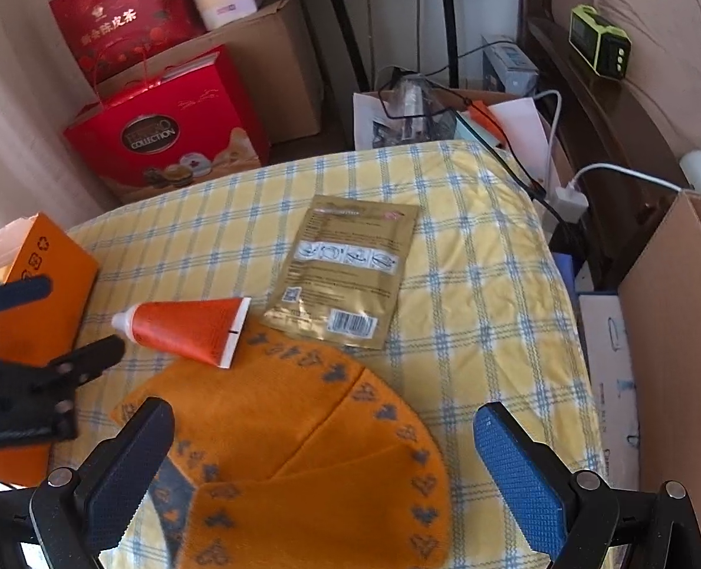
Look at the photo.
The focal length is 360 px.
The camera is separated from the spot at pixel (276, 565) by 11 cm.
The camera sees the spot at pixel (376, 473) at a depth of 16 cm.
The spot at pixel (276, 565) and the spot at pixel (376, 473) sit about 7 cm from each other.
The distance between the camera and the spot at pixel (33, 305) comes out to 22 cm.
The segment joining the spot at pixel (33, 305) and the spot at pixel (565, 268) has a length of 43 cm.
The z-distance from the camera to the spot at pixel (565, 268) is 24 cm.
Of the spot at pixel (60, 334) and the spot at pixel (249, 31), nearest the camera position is the spot at pixel (60, 334).
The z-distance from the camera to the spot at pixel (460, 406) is 20 cm.
